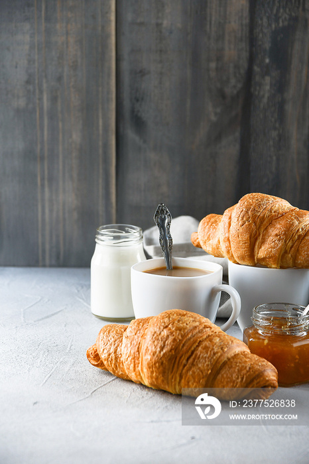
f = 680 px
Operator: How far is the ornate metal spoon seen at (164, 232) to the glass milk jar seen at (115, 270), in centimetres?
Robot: 7.1 cm
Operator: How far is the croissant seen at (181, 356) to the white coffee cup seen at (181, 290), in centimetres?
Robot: 8.9 cm
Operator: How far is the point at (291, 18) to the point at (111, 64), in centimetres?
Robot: 24.6 cm
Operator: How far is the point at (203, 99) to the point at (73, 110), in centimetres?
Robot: 17.8 cm
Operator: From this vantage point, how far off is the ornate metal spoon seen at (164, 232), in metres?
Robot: 0.680 m
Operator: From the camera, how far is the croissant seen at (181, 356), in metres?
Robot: 0.534 m
